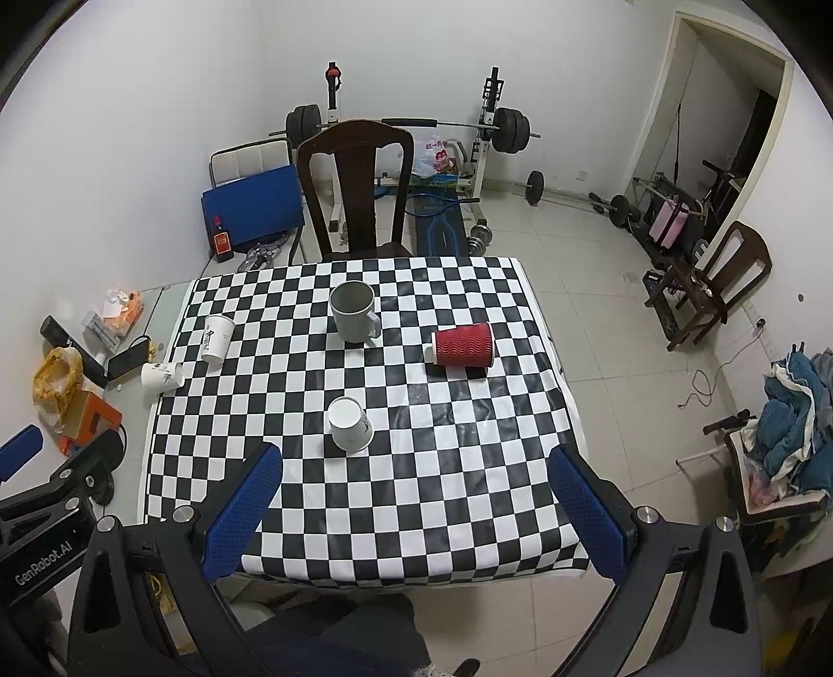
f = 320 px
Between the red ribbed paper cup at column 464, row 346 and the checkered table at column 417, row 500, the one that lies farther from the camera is the red ribbed paper cup.
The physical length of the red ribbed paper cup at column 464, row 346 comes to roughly 112 millimeters.
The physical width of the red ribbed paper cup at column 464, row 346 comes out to 79 millimeters.
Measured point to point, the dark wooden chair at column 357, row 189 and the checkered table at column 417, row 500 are 1081 millimeters apart.
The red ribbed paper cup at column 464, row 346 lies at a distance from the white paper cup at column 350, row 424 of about 252 millimeters.
